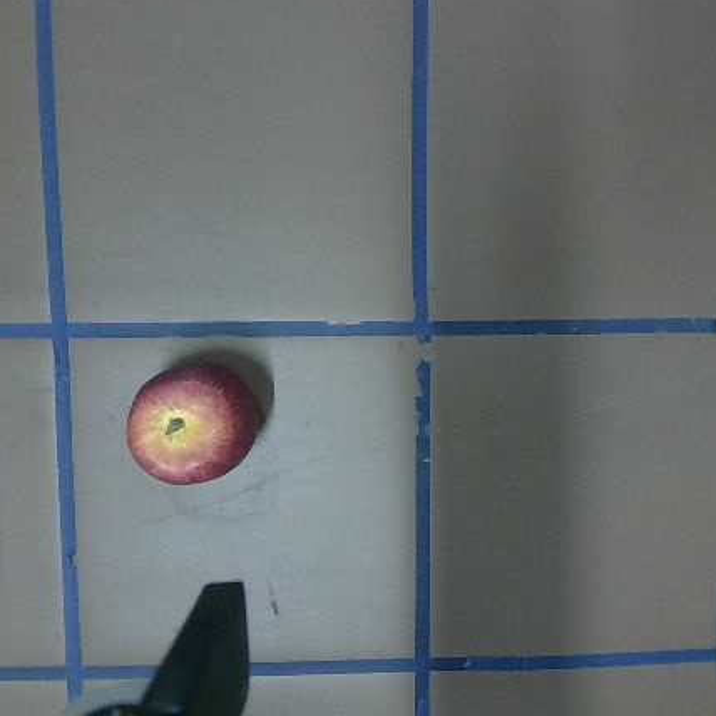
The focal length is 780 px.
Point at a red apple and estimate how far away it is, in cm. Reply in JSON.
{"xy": [196, 414], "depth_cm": 45.8}
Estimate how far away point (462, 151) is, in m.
0.51
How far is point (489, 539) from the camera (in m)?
0.54
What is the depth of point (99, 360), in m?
0.51
